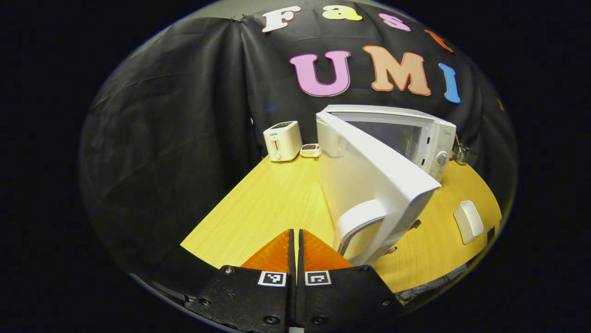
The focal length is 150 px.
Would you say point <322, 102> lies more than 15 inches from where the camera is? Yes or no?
Yes.

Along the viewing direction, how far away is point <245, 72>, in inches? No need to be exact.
Roughly 25 inches.

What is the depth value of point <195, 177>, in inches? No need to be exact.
Roughly 21 inches.

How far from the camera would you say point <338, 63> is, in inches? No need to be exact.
Roughly 20 inches.

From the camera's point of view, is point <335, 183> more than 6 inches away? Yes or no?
Yes.

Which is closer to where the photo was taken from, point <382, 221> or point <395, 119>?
Point <382, 221>.

